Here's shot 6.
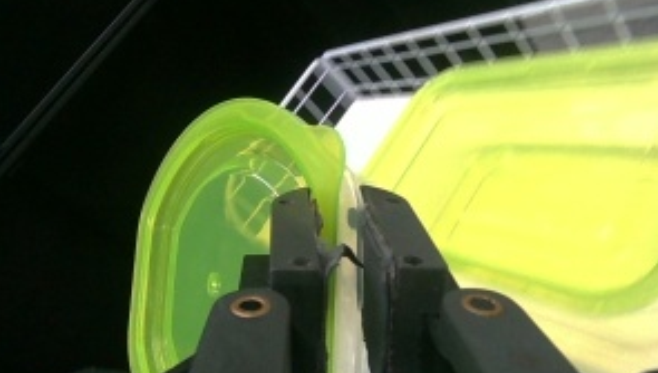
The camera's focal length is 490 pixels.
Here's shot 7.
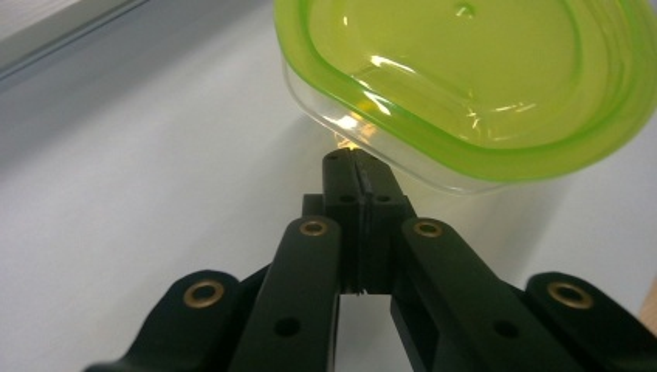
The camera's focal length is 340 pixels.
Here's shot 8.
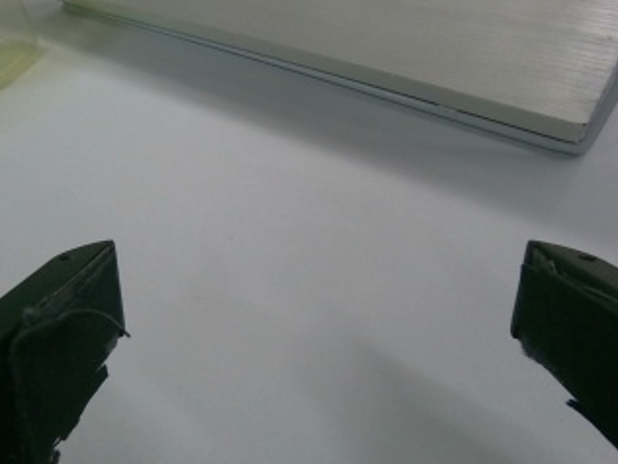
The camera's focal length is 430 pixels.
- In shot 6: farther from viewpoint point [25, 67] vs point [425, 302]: point [25, 67]
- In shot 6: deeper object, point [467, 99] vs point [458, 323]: point [467, 99]
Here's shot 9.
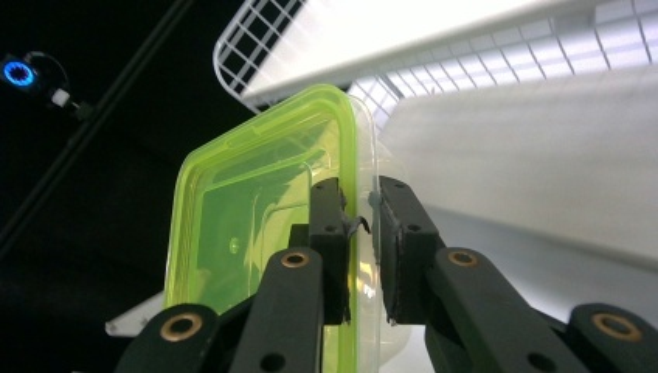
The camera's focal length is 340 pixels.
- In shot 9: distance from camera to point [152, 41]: 1.059 m
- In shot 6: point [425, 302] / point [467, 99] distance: 0.185 m
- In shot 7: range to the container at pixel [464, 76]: 0.147 m
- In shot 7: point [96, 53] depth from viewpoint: 0.152 m
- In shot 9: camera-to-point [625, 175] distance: 0.226 m
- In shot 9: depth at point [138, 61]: 1.046 m
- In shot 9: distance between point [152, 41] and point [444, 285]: 1.244 m
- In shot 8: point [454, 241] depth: 0.165 m
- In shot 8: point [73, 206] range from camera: 0.198 m
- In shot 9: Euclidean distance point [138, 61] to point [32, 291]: 0.762 m
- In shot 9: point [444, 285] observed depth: 0.065 m
